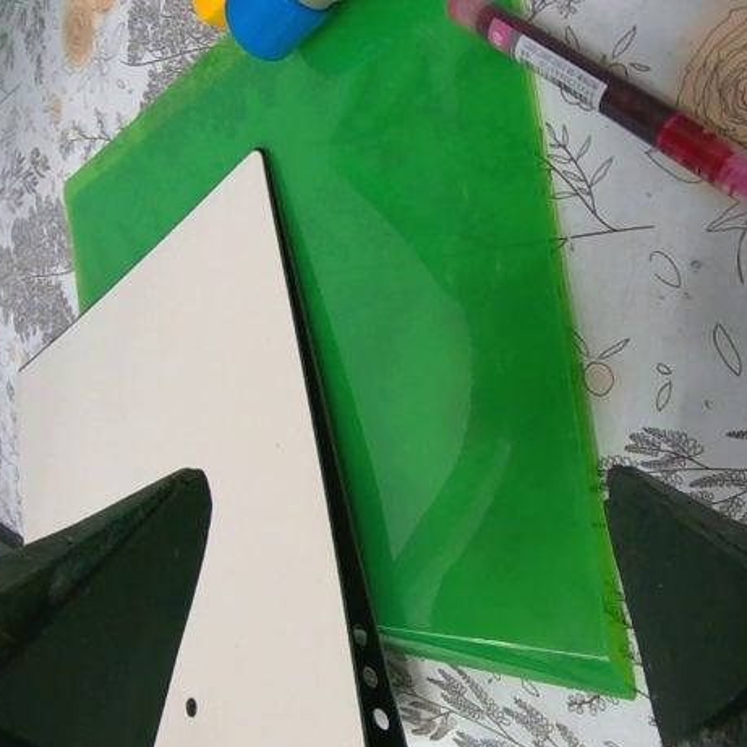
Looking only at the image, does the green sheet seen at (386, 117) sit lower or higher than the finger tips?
higher
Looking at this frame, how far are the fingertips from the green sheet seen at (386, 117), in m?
0.136
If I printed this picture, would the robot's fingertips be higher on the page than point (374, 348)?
no
